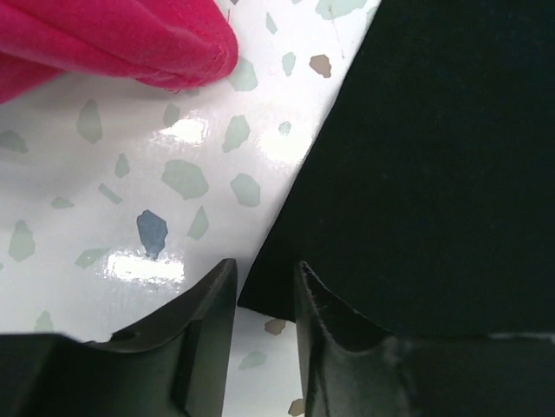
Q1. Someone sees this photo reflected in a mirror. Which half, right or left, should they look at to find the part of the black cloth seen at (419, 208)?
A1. left

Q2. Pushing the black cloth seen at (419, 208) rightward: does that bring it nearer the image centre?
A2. no

